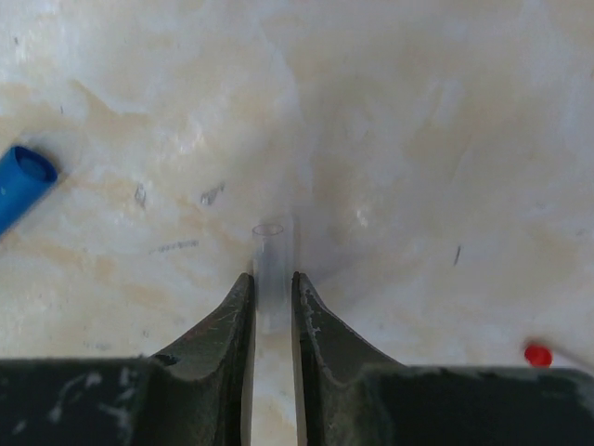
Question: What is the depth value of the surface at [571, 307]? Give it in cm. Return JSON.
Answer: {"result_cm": 15.6}

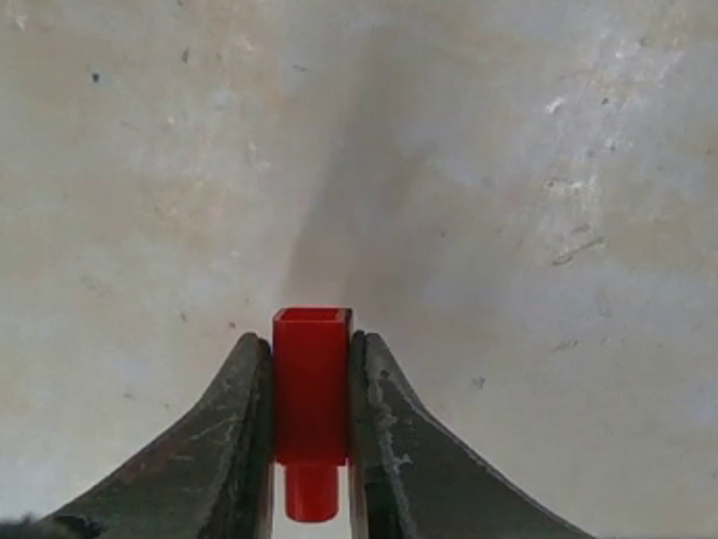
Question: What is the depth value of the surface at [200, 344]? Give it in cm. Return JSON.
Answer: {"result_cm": 17.5}

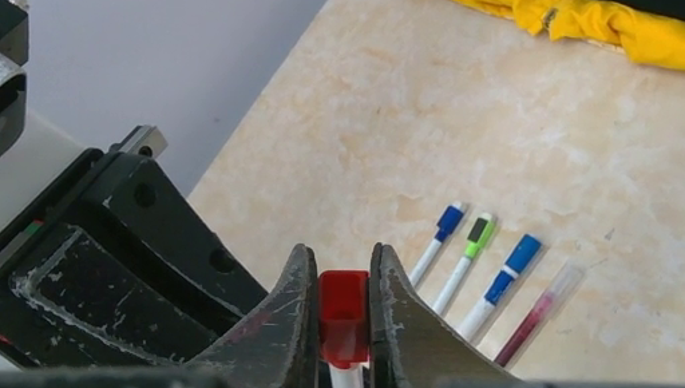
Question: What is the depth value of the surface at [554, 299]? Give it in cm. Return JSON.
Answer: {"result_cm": 43.5}

